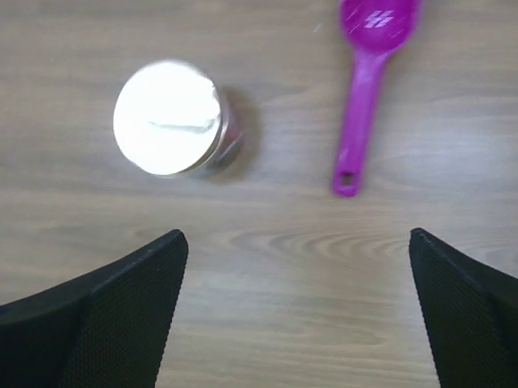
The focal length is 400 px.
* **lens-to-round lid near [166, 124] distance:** 0.28 meters.
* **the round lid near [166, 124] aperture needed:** 0.08 meters.
